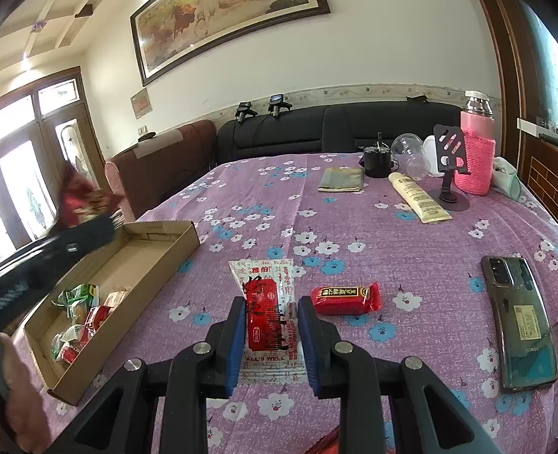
Pixel (421, 240) lies at roughly 9.8 in from the camera.
Pixel (277, 82) sits deeper in the scene than pixel (409, 328), by 53.1 in.
In terms of distance to the camera, between pixel (110, 159) and pixel (181, 168) the larger belongs to pixel (181, 168).
Pixel (85, 295) and pixel (421, 240) sit about 18.0 in from each other.
From the viewpoint of this photo, pixel (85, 295) is 9.1 in away.
The distance from the camera to pixel (374, 270) is 9.0 in.
The 3D distance between pixel (374, 270) and pixel (409, 328) comes to 3.1 in.
